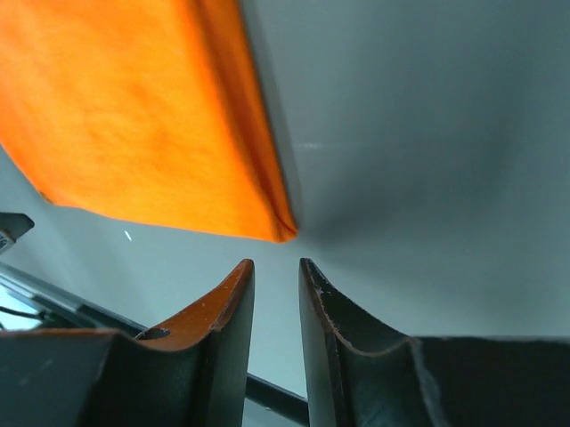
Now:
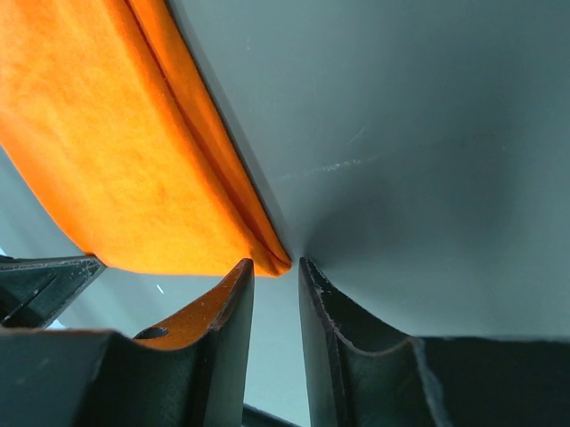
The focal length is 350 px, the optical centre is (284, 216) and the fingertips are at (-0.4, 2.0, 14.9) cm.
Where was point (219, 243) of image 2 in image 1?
[225, 202]
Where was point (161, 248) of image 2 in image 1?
[149, 197]
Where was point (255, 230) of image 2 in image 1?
[269, 195]
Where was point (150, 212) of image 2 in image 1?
[142, 156]
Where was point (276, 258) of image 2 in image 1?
[284, 225]
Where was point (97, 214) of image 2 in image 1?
[66, 147]
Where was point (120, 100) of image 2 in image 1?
[131, 24]
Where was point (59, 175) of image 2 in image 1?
[20, 94]
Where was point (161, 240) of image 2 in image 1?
[151, 188]
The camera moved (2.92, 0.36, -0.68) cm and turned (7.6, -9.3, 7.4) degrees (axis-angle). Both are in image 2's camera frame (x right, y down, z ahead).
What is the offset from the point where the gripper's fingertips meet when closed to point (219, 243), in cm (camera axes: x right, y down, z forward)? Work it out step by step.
In image 1: (225, 202)
Lens distortion: small
Corrected for the turn = (225, 202) rotated by (-7.6, 9.3, -7.4) degrees = (284, 252)
Disparity in x = 284 - 219 = 65 px
Pixels from centre = 284 - 284 = 0 px
Depth = (focal length × move right - pixels from centre × move ahead) / disparity = (350 × 2.92 - 0 × (-0.68)) / 65 = (1022 - 0) / 65 = 1022 / 65 = 15.7 cm
Right of the camera = (x - centre x) × depth / focal length = (219 - 284) × 15.7 / 350 = -2.9 cm
Down from the camera = (y - centre y) × depth / focal length = (243 - 216) × 15.7 / 350 = 1.2 cm
From the fingertips = (right, down, depth) - fingertips = (-2.9, 1.2, 15.7) - (-0.4, 2.0, 14.9) = (-2.5, -0.8, 0.8) cm
Between the fingers? maybe
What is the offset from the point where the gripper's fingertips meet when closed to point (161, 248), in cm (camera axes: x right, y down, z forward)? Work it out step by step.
In image 1: (149, 197)
Lens distortion: small
Corrected for the turn = (149, 197) rotated by (-7.6, 9.3, -7.4) degrees = (212, 257)
Disparity in x = 212 - 161 = 51 px
Pixels from centre = 212 - 284 = -72 px
Depth = (focal length × move right - pixels from centre × move ahead) / disparity = (350 × 2.92 - (-72) × (-0.68)) / 51 = (1022 - 48.96) / 51 = 973.04 / 51 = 19.1 cm
Right of the camera = (x - centre x) × depth / focal length = (161 - 284) × 19.1 / 350 = -6.7 cm
Down from the camera = (y - centre y) × depth / focal length = (248 - 216) × 19.1 / 350 = 1.7 cm
From the fingertips = (right, down, depth) - fingertips = (-6.7, 1.7, 19.1) - (-0.4, 2.0, 14.9) = (-6.3, -0.3, 4.2) cm
Between the fingers? no
